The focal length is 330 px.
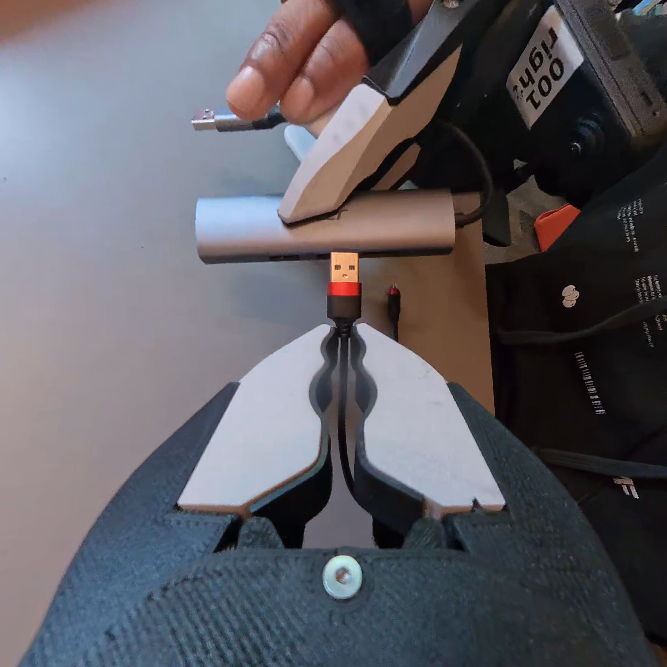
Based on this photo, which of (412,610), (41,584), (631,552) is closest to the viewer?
(412,610)

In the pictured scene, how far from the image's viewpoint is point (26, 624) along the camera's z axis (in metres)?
0.12

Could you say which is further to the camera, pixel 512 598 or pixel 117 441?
pixel 117 441

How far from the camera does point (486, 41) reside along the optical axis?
0.450ft

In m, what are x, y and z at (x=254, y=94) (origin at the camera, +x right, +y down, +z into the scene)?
(-0.029, -0.088, 0.131)

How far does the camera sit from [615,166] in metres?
0.15

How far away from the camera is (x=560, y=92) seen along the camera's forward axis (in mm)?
162

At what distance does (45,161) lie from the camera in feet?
0.56

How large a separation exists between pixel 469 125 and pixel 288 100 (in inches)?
9.05

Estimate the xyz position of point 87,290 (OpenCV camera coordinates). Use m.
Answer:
(-0.117, -0.019, 0.163)

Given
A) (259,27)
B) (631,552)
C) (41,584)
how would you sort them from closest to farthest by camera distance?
(41,584)
(631,552)
(259,27)

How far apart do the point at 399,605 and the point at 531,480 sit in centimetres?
3.9

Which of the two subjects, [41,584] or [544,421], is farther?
[544,421]

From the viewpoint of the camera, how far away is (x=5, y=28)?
178mm

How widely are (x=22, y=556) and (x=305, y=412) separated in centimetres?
14.0

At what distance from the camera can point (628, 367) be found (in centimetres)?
22.6

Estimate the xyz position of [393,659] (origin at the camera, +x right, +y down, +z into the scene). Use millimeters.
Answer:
(8, 42, 39)

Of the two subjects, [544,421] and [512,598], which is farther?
[544,421]

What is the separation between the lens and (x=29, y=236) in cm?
15.9

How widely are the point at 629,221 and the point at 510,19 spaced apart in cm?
20.0

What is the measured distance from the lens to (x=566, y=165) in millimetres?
171

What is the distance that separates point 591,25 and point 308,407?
20.4 centimetres
